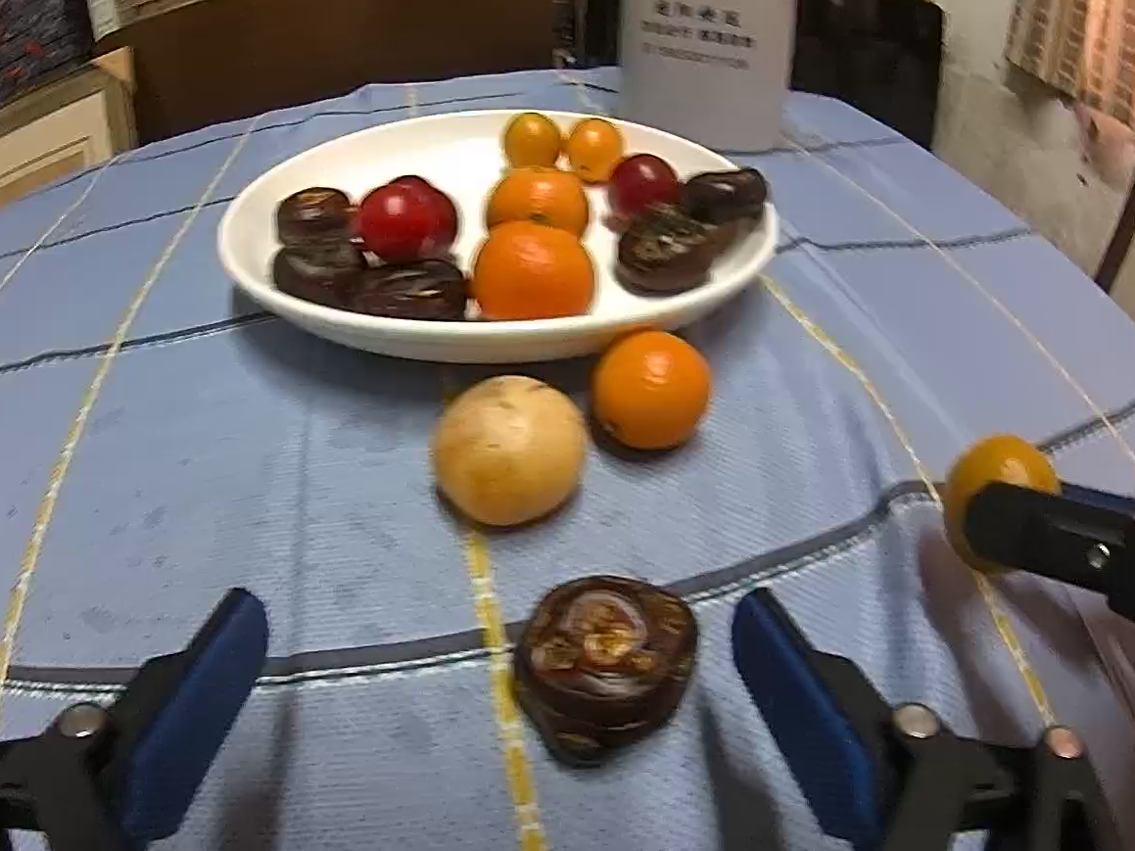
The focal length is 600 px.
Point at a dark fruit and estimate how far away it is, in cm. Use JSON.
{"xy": [427, 289], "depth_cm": 20.1}
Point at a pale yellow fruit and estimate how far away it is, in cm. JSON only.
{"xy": [508, 448], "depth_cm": 15.5}
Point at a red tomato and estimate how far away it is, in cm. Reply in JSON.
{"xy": [639, 182], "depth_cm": 25.9}
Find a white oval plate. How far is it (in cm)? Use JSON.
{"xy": [454, 152], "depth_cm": 35.0}
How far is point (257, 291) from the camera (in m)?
0.197
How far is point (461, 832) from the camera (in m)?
0.112
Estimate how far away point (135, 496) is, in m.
0.182
